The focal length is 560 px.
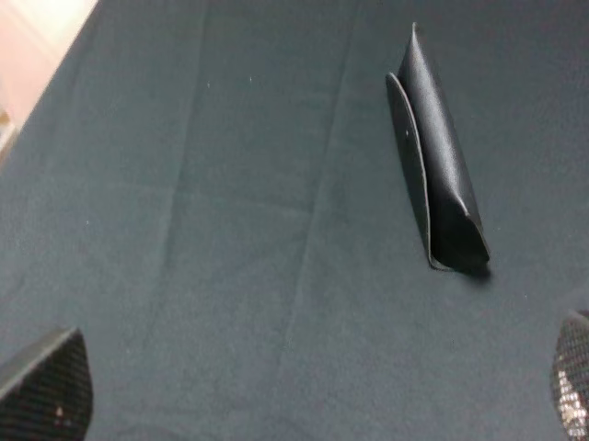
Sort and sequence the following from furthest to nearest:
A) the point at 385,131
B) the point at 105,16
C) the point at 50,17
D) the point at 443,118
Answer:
the point at 50,17, the point at 105,16, the point at 385,131, the point at 443,118

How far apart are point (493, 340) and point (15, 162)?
1.218 feet

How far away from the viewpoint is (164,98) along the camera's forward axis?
18.40 inches

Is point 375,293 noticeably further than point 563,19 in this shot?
No

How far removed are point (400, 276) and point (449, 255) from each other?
3.6 cm

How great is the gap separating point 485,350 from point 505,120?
200 mm

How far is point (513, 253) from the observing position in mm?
410

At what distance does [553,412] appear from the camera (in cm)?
35.6

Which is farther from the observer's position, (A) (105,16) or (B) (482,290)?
(A) (105,16)

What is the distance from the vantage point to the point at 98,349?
0.363 metres

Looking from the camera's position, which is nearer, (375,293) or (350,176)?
(375,293)

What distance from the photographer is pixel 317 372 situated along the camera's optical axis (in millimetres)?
362

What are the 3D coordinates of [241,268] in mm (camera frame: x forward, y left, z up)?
(396, 37, -36)

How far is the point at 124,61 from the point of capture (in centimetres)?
48.6

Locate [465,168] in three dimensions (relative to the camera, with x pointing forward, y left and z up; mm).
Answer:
(360, -110, 32)

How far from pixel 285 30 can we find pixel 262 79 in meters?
0.063

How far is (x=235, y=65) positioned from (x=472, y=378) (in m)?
0.316

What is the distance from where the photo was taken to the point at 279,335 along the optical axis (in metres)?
0.373

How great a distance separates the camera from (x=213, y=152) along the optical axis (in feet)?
1.455

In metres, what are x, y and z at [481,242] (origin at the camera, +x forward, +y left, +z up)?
(0.360, -0.121, -0.016)

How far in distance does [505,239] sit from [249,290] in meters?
0.192

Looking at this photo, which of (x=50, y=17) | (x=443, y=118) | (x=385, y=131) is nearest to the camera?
(x=443, y=118)

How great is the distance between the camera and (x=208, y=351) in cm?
36.6
